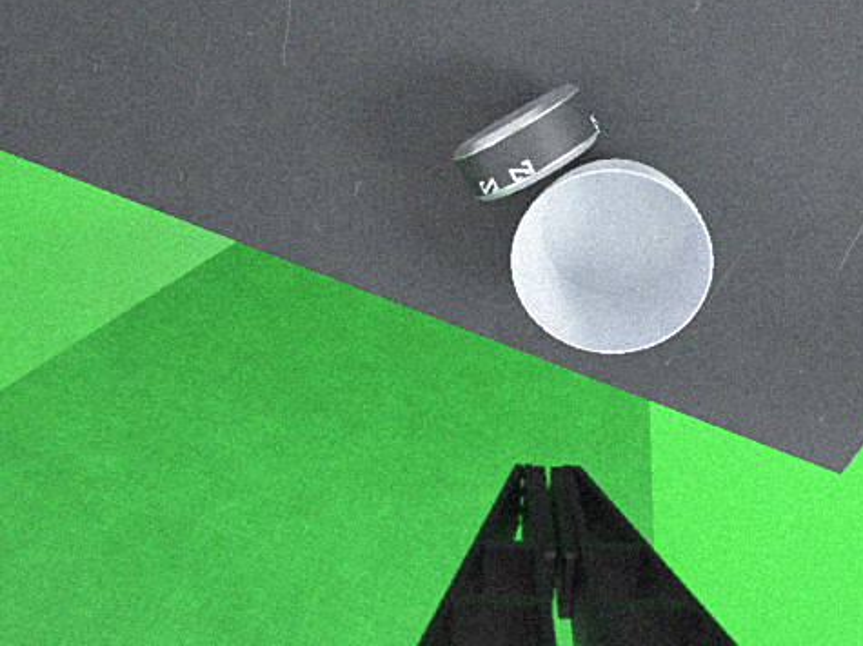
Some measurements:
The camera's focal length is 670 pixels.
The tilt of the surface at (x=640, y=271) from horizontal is 0°.
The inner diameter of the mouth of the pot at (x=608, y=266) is 0.11 m.
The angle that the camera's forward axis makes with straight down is 31°.
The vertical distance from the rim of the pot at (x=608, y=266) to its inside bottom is 0.07 m.
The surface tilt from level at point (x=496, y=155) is 11°.
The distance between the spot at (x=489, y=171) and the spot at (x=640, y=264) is 0.14 m.
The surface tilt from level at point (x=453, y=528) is 90°.
